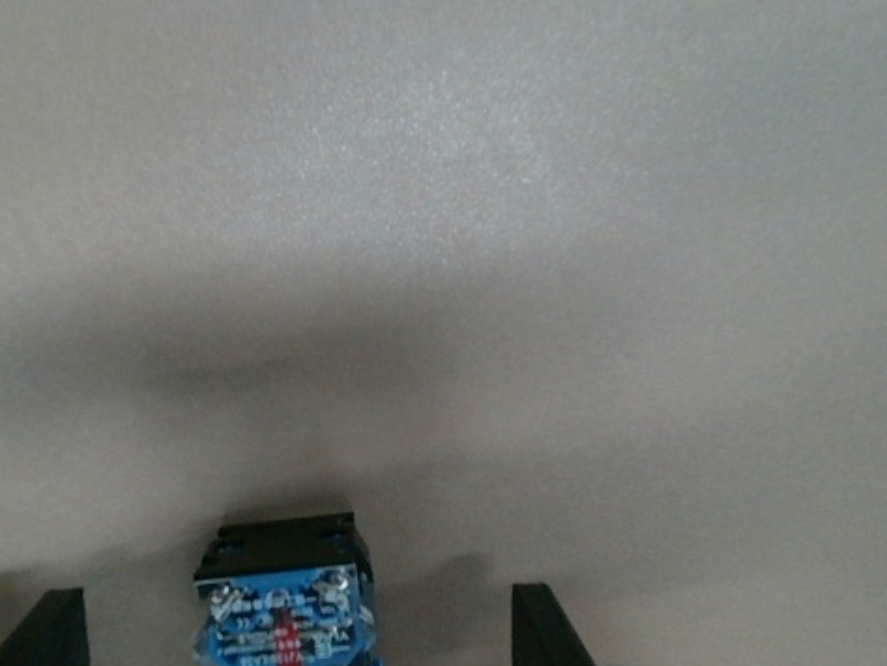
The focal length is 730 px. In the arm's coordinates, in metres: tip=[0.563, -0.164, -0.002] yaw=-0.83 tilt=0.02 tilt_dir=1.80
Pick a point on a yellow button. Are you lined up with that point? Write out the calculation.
Yellow button: pixel (287, 623)
Going straight down, the gripper lands at: (299, 599)
Error right in the picture: about -0.001 m
Error up in the picture: about 0.001 m
Picture right, in the arm's axes = (cos(yaw), sin(yaw)) = (cos(-0.83), sin(-0.83)) = (0.675, -0.738)
Picture up, in the arm's axes = (-sin(yaw), cos(yaw)) = (0.738, 0.675)
Move = error right * picture right + error up * picture up = -0.001 * (0.675, -0.738) + 0.001 * (0.738, 0.675) = (0.000, 0.001) m
Target = tip + move = (0.563, -0.164) + (0.000, 0.001) = (0.563, -0.163) m
Length of the move = sqrt(0.000^2 + 0.001^2) = 0.001 m
Lined up (within 0.02 m)? 0.001 < 0.02, so yes
